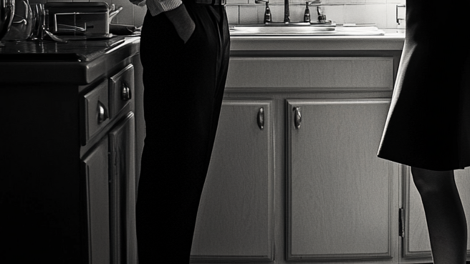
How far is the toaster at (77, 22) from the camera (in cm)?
278.3
